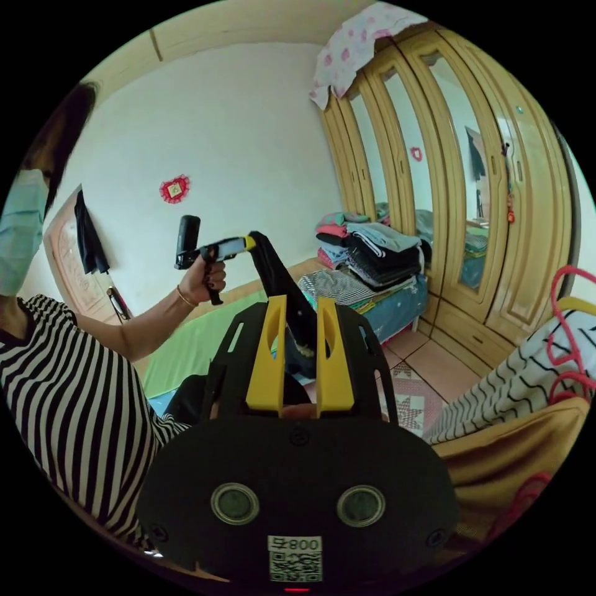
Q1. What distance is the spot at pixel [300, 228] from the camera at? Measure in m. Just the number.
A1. 2.48

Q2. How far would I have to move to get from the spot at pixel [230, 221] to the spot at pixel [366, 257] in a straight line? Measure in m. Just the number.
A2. 1.83

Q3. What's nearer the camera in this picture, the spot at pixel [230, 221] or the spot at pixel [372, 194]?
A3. spot at pixel [372, 194]

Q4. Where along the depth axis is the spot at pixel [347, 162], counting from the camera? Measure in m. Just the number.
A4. 1.87

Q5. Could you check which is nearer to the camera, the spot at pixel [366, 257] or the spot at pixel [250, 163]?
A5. spot at pixel [366, 257]

